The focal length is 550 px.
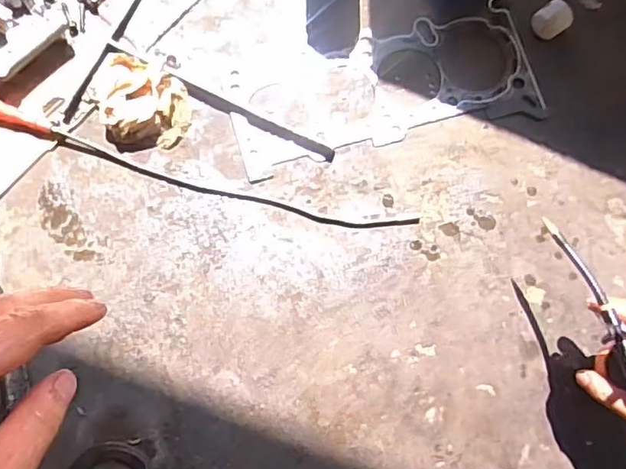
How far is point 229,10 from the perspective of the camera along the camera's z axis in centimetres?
66.8

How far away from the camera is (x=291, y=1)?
67.1 cm

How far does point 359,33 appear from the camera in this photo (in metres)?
0.669

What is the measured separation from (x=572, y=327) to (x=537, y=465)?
0.154 metres

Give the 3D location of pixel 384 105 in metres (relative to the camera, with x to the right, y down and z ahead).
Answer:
(0.082, -0.150, 0.652)

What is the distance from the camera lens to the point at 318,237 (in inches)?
24.21

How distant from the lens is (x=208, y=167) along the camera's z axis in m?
0.625

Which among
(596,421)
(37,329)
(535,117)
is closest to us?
(37,329)

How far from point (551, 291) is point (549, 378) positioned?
95mm

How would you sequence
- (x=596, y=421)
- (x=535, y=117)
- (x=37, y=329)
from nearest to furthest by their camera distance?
(x=37, y=329) < (x=596, y=421) < (x=535, y=117)

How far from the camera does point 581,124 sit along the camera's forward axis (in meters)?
0.654

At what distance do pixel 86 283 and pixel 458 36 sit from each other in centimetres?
51.4

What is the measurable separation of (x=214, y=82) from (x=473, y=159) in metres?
0.314

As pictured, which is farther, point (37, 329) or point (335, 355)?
point (335, 355)

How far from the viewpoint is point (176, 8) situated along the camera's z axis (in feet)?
2.178

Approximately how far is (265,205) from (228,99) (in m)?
0.133

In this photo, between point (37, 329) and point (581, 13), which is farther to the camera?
point (581, 13)

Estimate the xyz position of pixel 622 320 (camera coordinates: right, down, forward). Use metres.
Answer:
(0.270, 0.076, 0.490)

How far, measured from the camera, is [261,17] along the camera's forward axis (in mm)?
668

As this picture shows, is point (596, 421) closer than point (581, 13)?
Yes

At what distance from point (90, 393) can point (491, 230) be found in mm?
477

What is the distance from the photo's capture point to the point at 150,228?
610 mm

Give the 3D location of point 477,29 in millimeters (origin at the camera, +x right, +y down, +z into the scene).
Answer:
(191, -240, 660)
